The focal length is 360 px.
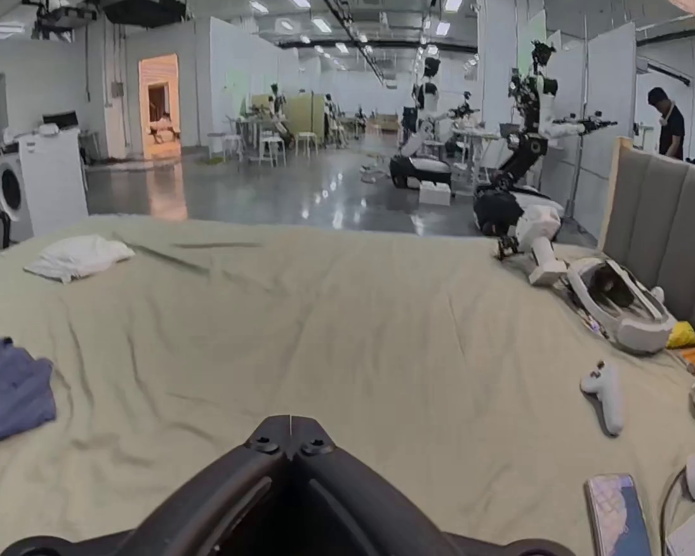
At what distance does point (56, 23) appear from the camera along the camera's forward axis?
4.271 meters

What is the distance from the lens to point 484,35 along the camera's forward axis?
4.702 m

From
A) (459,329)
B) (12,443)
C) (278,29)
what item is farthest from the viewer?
(278,29)

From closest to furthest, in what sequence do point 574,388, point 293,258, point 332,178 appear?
point 574,388
point 293,258
point 332,178

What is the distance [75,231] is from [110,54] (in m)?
7.286

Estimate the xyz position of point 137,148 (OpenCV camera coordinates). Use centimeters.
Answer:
(-438.3, -276.0, 639.3)

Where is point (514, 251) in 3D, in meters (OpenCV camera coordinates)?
(0.460, -0.067, 0.929)

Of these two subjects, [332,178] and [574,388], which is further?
[332,178]

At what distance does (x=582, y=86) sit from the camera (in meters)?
2.634

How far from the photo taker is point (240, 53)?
248.71 inches

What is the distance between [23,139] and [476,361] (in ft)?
9.386

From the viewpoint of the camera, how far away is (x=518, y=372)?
0.523 meters

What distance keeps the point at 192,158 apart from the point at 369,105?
3.724m

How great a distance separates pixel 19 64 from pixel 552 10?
10.621m

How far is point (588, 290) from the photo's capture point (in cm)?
70.5

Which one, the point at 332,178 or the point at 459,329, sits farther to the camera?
the point at 332,178

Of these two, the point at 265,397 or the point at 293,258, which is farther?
the point at 293,258

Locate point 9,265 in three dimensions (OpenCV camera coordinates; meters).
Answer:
(-0.968, -0.025, 0.727)

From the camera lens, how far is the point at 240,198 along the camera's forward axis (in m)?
3.549

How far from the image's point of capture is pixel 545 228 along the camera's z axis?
32.23 inches

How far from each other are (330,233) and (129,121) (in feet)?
24.814

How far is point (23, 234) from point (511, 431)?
3.130 meters

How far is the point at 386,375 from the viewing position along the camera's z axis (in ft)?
1.668
